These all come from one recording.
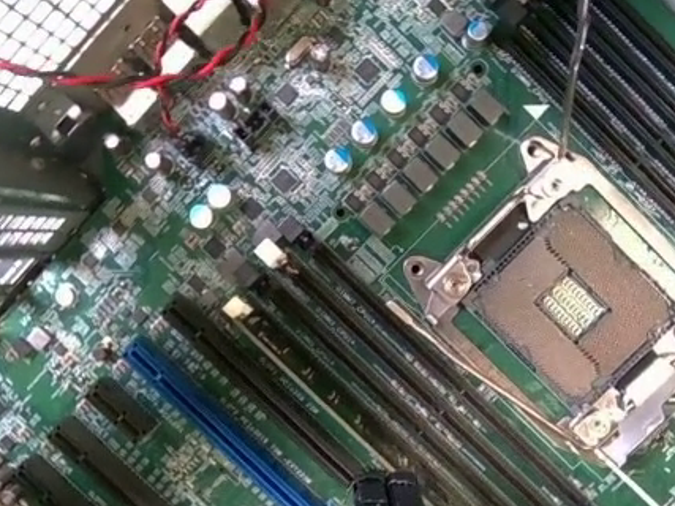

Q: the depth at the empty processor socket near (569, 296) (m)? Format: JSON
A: {"result_m": 0.212}
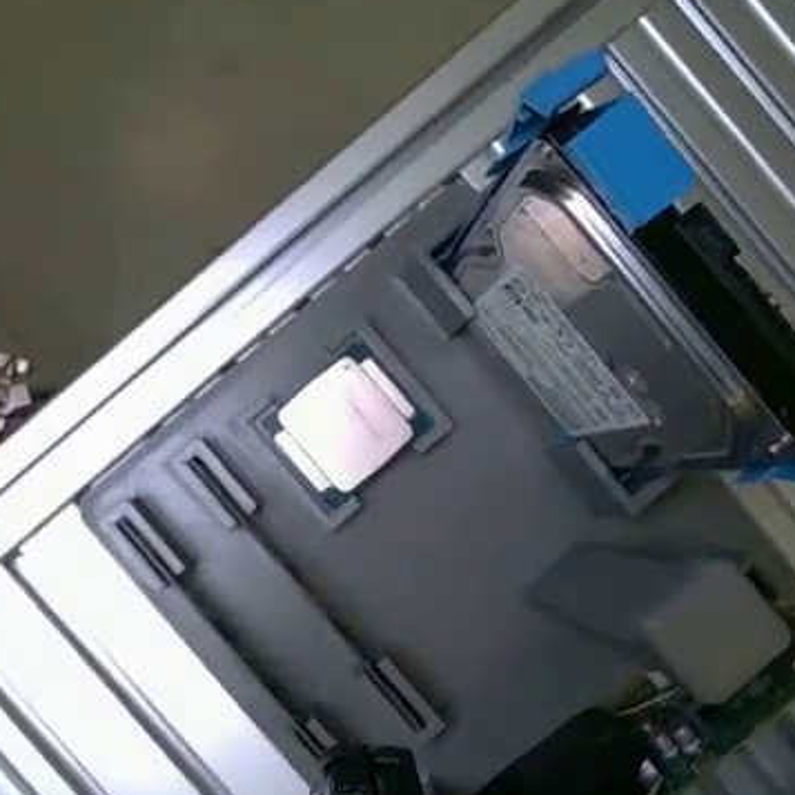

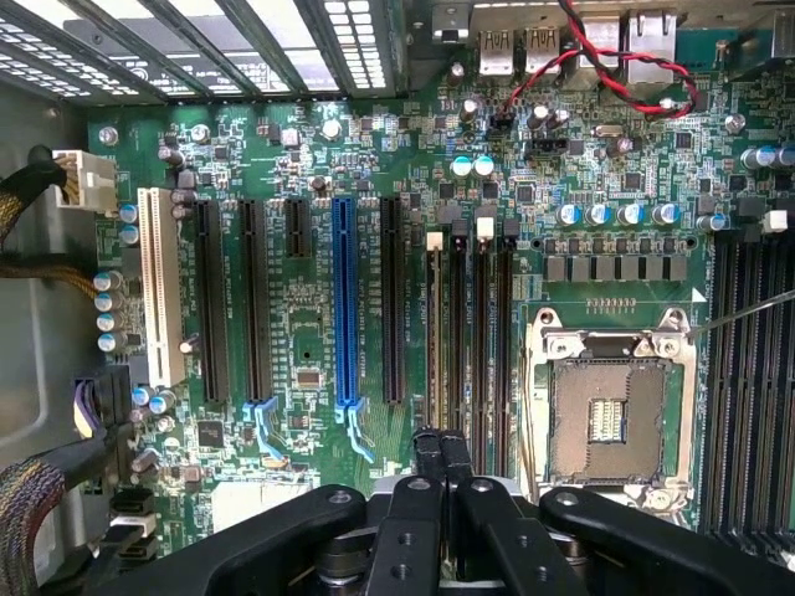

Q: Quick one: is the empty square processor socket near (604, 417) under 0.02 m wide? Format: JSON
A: {"result": false}
